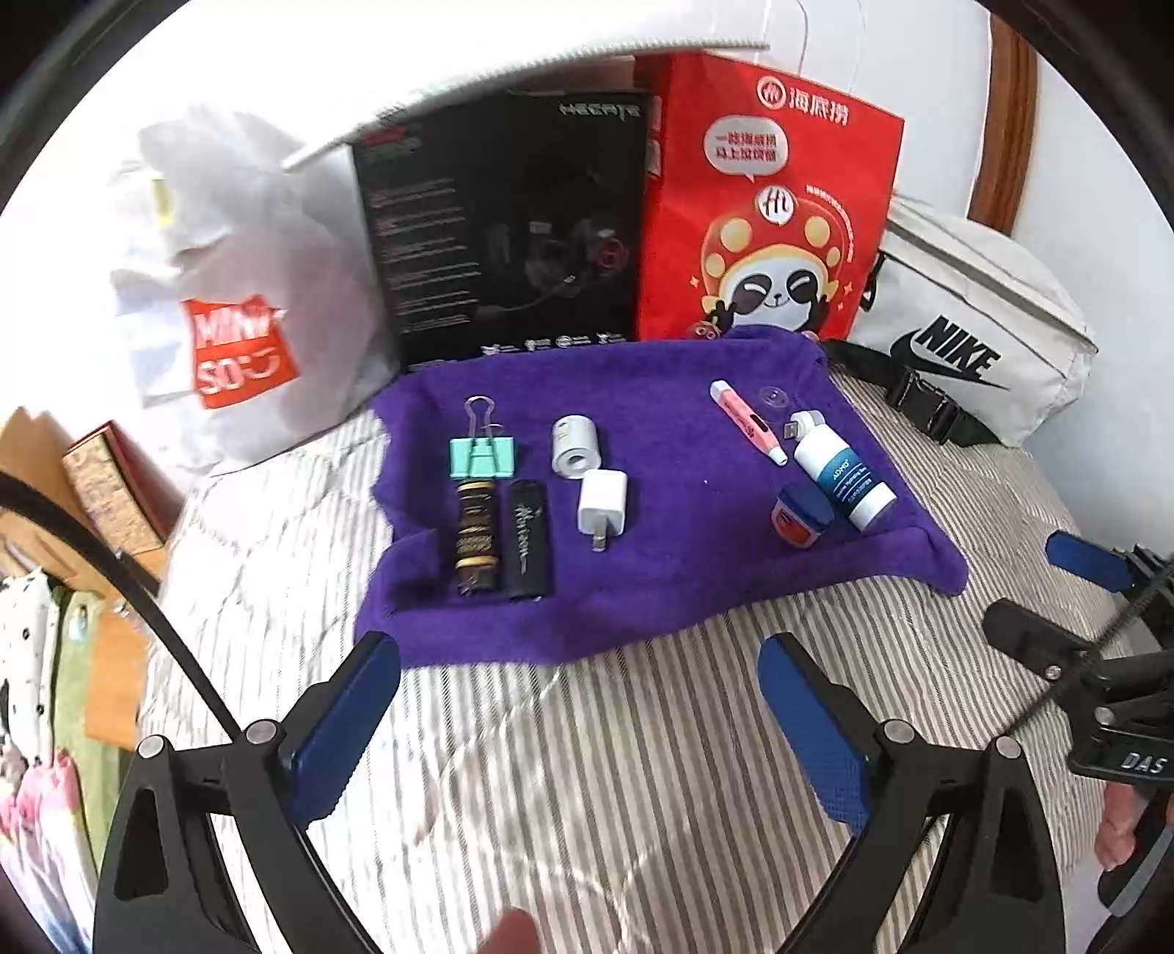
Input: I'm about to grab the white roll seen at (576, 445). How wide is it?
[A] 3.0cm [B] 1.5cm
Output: A
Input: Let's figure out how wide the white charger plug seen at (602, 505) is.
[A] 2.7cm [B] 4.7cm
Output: A
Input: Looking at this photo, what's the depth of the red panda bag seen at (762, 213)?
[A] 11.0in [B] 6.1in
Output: A
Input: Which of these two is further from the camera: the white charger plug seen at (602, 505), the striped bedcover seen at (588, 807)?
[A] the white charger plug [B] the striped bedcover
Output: A
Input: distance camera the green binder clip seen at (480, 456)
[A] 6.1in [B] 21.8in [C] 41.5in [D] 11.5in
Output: D
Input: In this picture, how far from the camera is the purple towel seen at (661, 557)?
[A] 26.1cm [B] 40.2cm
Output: A
